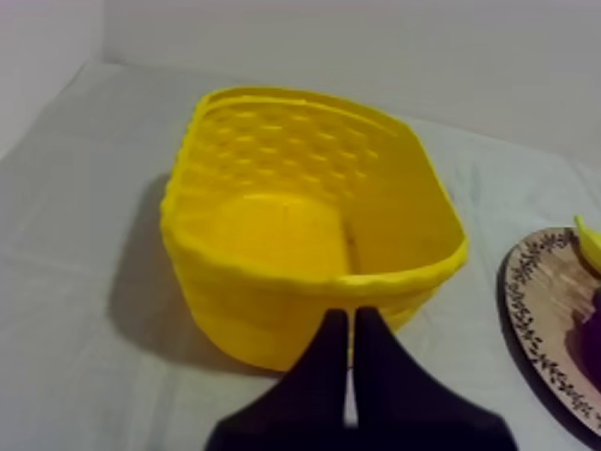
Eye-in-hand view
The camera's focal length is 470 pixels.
The camera sees the yellow basket at [272, 319] at a depth of 10.1 in.
The z-distance from the camera to the point at [370, 67] is 25.9 in.
The point at [78, 422] has a depth from the camera of 10.0 in.
Looking through the camera, the point at [482, 344] is about 14.4 in away.
Measured from the camera, the point at [313, 208] is 18.2 in away.
Ranking the point at [138, 234] and the point at [62, 331] by depth, the farther comes out as the point at [138, 234].
